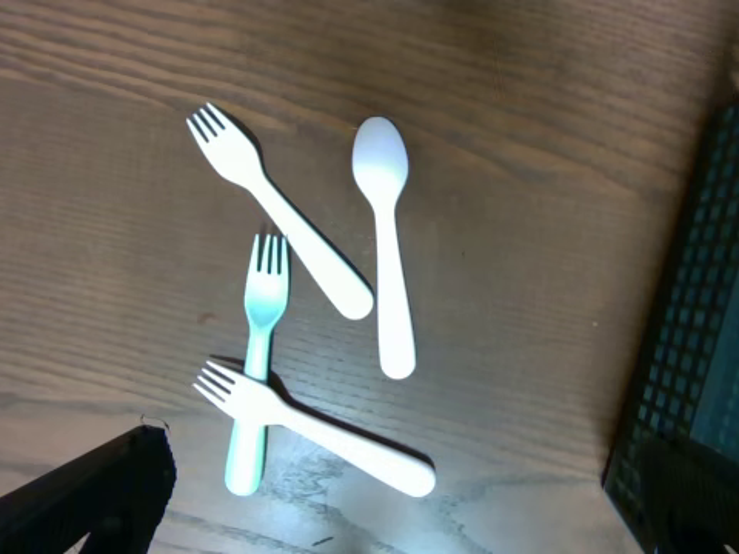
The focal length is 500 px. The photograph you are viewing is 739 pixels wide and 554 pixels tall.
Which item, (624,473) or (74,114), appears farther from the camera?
(74,114)

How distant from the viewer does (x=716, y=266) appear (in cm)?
25.1

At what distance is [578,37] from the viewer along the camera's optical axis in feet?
1.002

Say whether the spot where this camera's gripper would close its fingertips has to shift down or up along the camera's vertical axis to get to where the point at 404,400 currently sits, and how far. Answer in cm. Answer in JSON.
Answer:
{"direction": "down", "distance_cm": 4.4}

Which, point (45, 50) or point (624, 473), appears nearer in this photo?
point (624, 473)

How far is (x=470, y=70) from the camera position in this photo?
0.308 m

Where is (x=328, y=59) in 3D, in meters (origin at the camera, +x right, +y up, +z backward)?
(-0.025, 0.134, -0.309)

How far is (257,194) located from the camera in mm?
309

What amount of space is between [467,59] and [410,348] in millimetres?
183

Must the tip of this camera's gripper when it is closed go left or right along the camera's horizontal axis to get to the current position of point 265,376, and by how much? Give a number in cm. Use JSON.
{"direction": "left", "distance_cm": 6.7}

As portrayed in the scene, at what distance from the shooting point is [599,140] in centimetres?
30.7

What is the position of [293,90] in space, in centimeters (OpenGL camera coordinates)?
(-4.6, 11.5, -31.0)

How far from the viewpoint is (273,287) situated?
0.308 meters

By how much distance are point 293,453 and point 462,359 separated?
12.1 centimetres

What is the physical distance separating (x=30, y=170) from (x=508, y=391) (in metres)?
0.325

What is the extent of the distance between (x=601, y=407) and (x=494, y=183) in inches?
6.24

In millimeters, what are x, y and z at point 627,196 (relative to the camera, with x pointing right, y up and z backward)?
(164, 51, -308)

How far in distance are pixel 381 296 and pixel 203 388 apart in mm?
123

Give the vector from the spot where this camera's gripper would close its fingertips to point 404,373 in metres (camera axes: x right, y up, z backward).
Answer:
(0.017, -0.026, -0.215)

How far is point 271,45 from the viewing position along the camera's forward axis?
30.9 cm

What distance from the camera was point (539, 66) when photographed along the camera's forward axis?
307 millimetres

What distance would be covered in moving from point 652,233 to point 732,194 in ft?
0.192

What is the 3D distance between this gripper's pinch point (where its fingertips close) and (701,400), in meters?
0.205

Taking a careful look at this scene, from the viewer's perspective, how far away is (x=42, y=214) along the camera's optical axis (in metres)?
0.315
